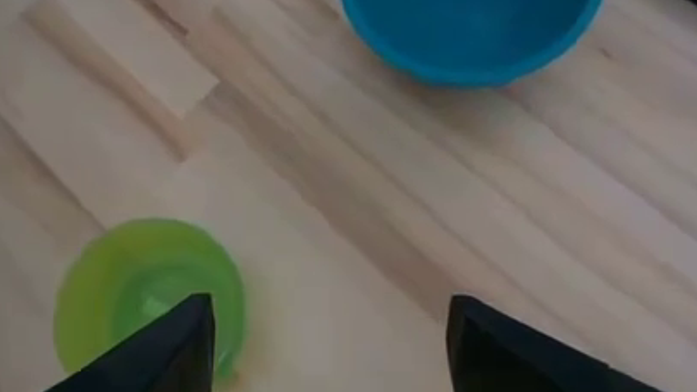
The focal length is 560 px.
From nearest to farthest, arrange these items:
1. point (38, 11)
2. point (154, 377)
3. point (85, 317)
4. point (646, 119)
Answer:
point (154, 377) < point (85, 317) < point (646, 119) < point (38, 11)

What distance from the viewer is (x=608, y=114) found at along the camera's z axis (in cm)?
38.9

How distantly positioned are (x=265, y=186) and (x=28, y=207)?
179 millimetres

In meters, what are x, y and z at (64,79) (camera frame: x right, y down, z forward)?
(-0.222, -0.091, 0.417)

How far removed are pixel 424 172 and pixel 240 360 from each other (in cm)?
17.2

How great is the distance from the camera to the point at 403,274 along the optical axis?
36.3cm

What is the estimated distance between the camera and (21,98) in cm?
41.3

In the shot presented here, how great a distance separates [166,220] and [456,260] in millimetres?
190

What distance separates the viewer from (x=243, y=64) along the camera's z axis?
413 mm

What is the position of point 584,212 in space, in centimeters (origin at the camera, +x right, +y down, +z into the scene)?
(14.6, 1.1, 37.0)

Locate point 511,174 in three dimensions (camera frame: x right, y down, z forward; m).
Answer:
(0.104, -0.014, 0.380)

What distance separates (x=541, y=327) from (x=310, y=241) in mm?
150

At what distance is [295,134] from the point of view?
394 millimetres

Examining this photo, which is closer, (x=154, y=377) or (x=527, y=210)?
(x=154, y=377)

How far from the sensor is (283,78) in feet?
1.338

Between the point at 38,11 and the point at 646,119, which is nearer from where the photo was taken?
the point at 646,119

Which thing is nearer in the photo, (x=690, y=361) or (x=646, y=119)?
(x=690, y=361)

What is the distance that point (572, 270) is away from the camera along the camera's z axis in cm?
36.0

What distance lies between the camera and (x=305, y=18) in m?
0.422

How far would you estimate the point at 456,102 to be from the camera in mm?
396

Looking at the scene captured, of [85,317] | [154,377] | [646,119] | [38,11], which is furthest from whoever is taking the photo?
[38,11]

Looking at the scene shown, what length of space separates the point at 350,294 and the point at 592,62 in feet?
0.741

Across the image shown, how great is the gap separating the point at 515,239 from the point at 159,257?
233mm
